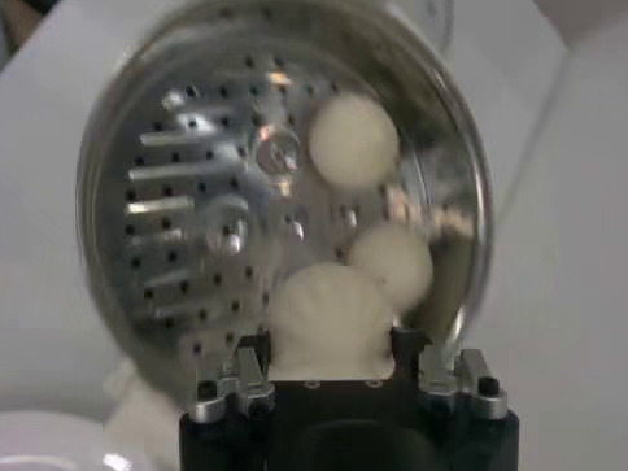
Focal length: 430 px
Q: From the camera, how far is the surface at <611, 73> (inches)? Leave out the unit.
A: 25.7
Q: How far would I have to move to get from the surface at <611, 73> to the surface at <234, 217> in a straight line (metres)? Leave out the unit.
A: 0.656
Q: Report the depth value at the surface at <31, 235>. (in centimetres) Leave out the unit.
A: 39.1
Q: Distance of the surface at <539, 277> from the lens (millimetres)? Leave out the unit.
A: 543
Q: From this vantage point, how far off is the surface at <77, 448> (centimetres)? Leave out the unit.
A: 38.3
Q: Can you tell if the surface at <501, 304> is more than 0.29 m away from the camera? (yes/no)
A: yes
